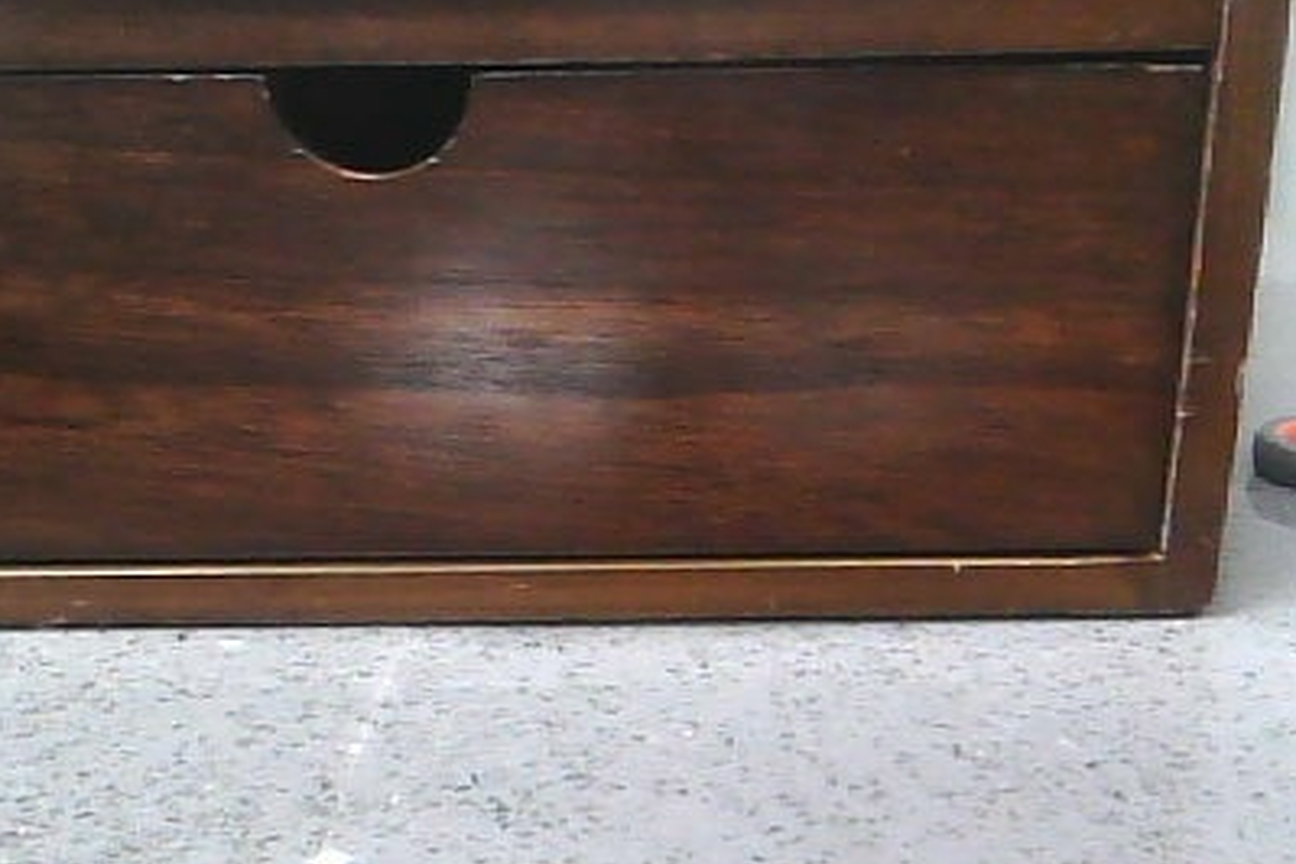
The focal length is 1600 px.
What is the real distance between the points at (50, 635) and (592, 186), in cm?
15.2
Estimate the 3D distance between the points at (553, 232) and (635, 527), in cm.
6.3
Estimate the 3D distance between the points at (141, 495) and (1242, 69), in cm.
23.6
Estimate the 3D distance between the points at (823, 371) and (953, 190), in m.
0.043
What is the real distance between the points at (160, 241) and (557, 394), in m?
0.084
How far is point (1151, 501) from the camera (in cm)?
33.7
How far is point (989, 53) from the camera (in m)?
0.304
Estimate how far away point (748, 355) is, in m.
0.327
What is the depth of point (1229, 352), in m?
0.324
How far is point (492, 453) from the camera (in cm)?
33.4
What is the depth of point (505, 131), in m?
0.311
